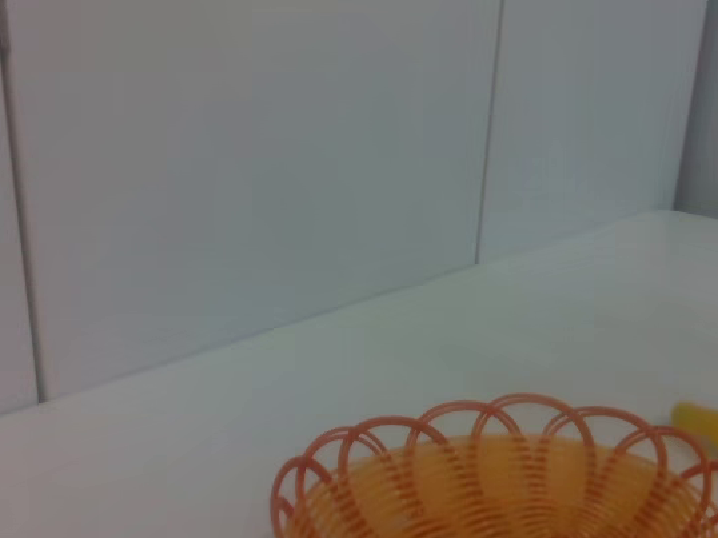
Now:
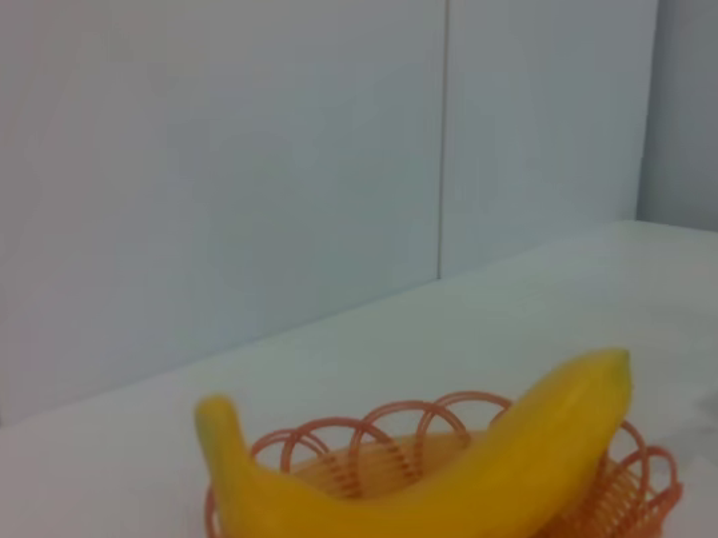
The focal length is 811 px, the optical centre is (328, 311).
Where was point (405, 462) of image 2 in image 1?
[459, 463]
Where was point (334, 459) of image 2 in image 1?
[390, 458]
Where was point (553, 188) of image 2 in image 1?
[594, 177]
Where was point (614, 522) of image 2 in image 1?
[672, 535]
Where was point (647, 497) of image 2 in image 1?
[709, 512]
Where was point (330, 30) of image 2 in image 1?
[385, 11]
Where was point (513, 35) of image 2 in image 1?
[565, 20]
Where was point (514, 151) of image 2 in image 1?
[559, 138]
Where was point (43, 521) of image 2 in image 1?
[96, 503]
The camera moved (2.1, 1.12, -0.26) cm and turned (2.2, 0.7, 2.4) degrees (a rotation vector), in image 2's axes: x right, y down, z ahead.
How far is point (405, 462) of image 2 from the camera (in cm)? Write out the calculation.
In image 1: (459, 463)
Lens distortion: small
With the camera's turn undone = (459, 463) rotated by (-2.2, -0.7, -2.4) degrees = (457, 490)
Shift in x = 457 - 405 = 52 px
Pixels from centre = 457 - 328 = 129 px
Depth = (focal length × move right - pixels from centre × move ahead) / shift = (811 × 2.1 - 129 × (-0.26)) / 52 = (1703.1 - (-33.54)) / 52 = 1736.64 / 52 = 33.4 cm
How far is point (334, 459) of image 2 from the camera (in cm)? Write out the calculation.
In image 1: (390, 458)
Lens distortion: small
With the camera's turn undone = (390, 458) rotated by (-2.2, -0.7, -2.4) degrees = (387, 488)
Shift in x = 387 - 334 = 53 px
Pixels from centre = 387 - 328 = 59 px
Depth = (focal length × move right - pixels from centre × move ahead) / shift = (811 × 2.1 - 59 × (-0.26)) / 53 = (1703.1 - (-15.34)) / 53 = 1718.44 / 53 = 32.4 cm
